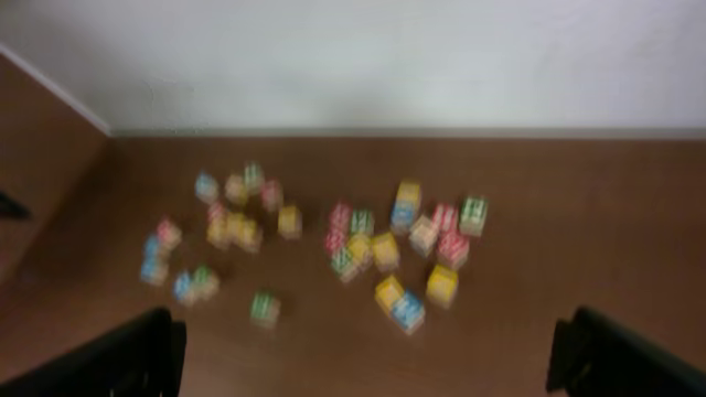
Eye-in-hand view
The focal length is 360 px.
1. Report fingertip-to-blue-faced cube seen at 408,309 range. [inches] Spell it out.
Fifteen inches.
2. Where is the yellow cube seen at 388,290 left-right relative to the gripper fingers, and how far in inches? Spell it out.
Right by two inches.
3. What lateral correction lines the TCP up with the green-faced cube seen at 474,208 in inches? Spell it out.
Right by seven inches.
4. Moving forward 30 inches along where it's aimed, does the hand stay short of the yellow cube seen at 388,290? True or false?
False.
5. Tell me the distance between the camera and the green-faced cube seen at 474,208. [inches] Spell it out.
Twenty inches.
